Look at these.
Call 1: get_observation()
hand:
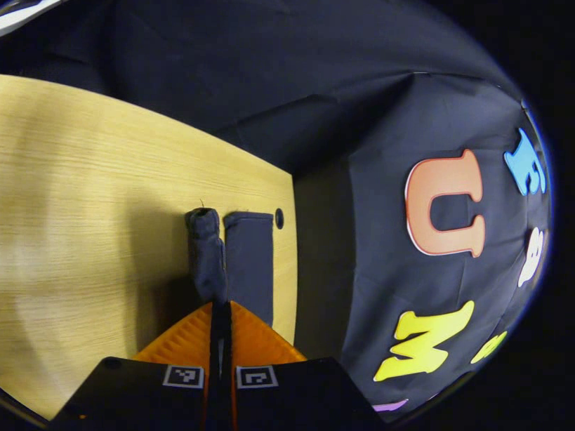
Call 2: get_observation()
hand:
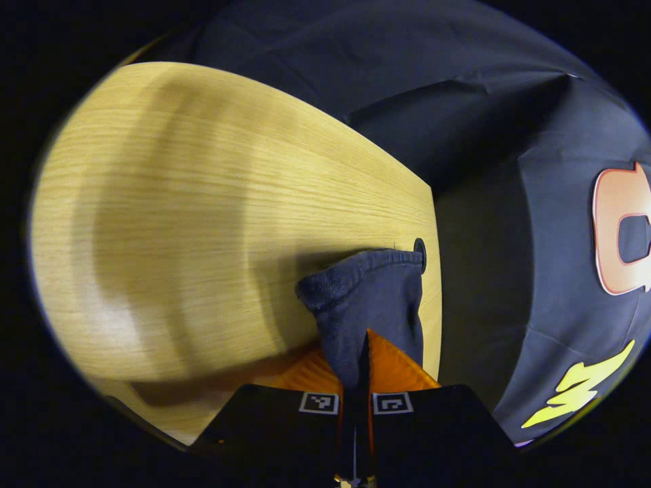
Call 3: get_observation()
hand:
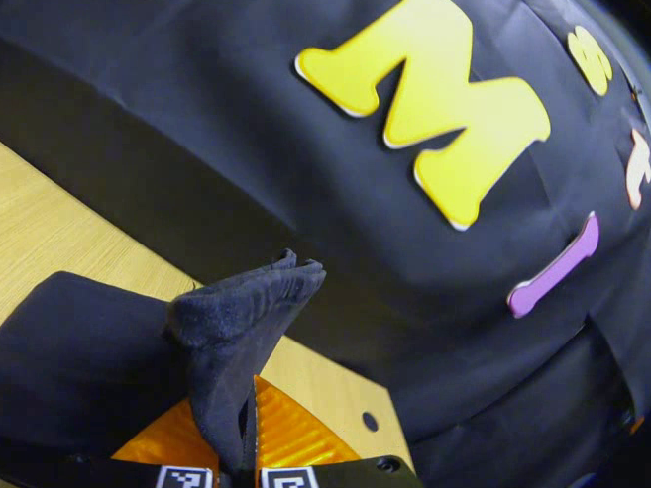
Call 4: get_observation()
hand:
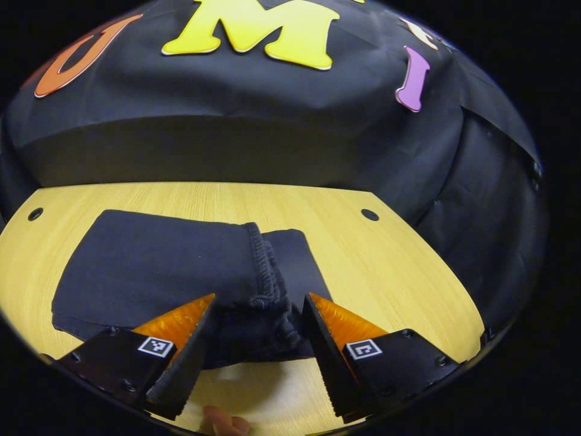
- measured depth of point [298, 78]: 28cm
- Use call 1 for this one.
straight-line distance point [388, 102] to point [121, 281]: 67cm
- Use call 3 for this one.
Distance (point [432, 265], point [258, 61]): 45cm
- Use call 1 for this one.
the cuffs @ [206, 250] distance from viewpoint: 15cm
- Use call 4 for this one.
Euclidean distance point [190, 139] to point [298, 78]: 25cm
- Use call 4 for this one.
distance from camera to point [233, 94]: 27cm
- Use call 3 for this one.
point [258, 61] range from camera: 33cm
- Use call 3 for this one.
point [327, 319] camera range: 57cm
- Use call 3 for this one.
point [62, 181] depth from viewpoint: 35cm
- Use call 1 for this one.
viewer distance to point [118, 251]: 16cm
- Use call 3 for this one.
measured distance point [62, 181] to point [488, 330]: 93cm
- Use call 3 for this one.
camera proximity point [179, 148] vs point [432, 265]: point [179, 148]
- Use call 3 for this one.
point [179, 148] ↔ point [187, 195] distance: 8cm
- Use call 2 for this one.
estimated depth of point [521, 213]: 25cm
